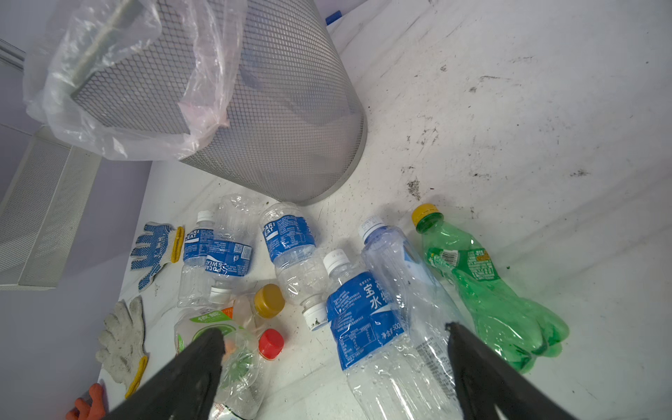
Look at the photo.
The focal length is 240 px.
Query: If you average the pixel positions of the blue-labelled bottle at pixel 363,320 and the green bottle at pixel 484,291, is the result to the left or right of the blue-labelled bottle at pixel 363,320?
A: right
B: left
Result: A
Query: Which direction, right or left from the camera's perspective, does the green bottle at pixel 484,291 travel if someone pushes it directly toward the blue-labelled bottle at pixel 363,320?
A: right
B: left
Result: B
